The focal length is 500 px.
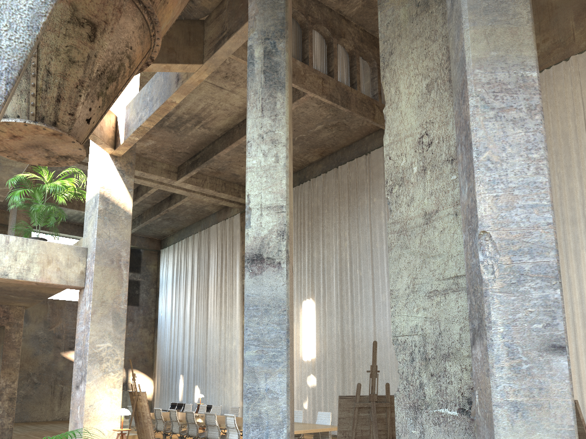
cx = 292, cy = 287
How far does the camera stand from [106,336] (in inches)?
332

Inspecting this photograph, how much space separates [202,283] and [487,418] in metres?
21.4

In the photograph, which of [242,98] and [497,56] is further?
[242,98]

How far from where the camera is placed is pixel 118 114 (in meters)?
9.16

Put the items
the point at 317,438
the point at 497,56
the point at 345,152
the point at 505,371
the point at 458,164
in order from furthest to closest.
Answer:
the point at 345,152 > the point at 317,438 > the point at 458,164 > the point at 497,56 > the point at 505,371

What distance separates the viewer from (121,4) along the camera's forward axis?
13.5 feet

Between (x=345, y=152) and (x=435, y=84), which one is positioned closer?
(x=435, y=84)

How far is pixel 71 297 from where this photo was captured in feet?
163

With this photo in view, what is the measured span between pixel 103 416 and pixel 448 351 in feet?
22.1

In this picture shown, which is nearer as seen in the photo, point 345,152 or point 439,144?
point 439,144

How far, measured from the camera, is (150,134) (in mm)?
15796

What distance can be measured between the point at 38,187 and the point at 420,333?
872 centimetres

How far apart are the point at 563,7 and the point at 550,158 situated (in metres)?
3.61

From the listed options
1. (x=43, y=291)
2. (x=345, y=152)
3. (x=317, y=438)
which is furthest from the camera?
(x=345, y=152)

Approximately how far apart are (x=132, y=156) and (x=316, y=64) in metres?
6.49

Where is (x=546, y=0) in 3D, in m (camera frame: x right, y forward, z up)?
(5.96, 11.84, 6.76)

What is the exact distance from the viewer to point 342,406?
538 cm

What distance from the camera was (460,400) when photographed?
304 centimetres

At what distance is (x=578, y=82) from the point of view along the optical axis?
10.9 m

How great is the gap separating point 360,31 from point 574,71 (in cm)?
588

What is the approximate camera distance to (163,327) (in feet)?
83.9

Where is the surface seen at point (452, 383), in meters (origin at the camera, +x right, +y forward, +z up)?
(0.98, 3.09, -0.59)

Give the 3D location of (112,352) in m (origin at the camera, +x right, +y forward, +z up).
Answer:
(-3.04, 8.46, -1.10)
